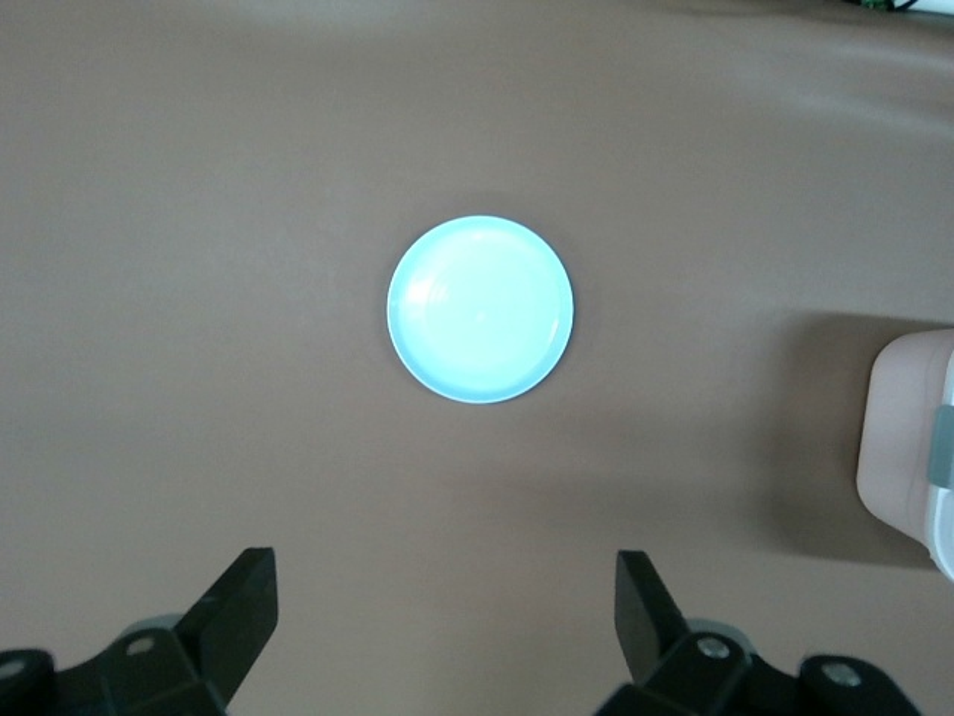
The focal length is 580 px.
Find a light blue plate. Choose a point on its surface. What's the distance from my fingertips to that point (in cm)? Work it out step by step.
Where the fingertips would meet: at (445, 582), depth: about 16.4 cm
Light blue plate: at (482, 294), depth: about 58.7 cm
Ahead = object depth - fingertip depth = 58.7 - 16.4 = 42.3 cm
Right of the fingertips: about 1.1 cm
Down from the fingertips: about -13.3 cm
Straight-line distance = sqrt(ahead^2 + right^2 + down^2) = sqrt(42.3^2 + 1.1^2 + (-13.3)^2) = 44.4 cm
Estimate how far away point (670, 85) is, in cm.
57.9
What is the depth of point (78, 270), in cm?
59.5
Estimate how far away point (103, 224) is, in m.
0.593
